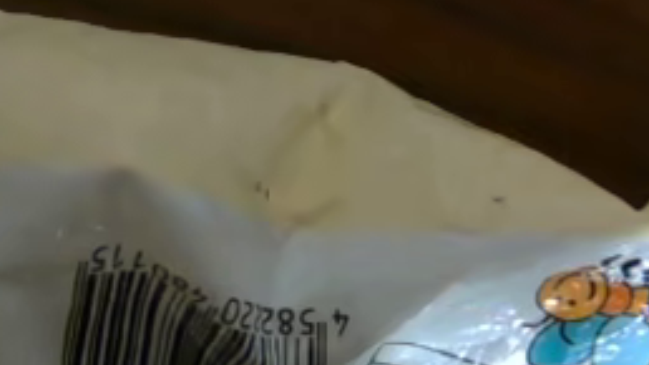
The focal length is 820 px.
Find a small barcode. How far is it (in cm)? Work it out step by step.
Position in the image: (149, 341)
Edges: (64, 338), (326, 344)
Size in pixels = sqrt((326 - 64)**2 + (344 - 338)**2) = 262 px
True size ~ 2.6 cm
Distance from the camera = focal length * true size / size in pixels = 820 * 2.6 / 262 = 8.1 cm
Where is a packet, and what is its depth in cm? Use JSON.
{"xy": [104, 255], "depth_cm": 7.7}
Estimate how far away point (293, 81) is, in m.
0.092
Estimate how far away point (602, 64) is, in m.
0.129
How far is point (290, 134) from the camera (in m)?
0.086
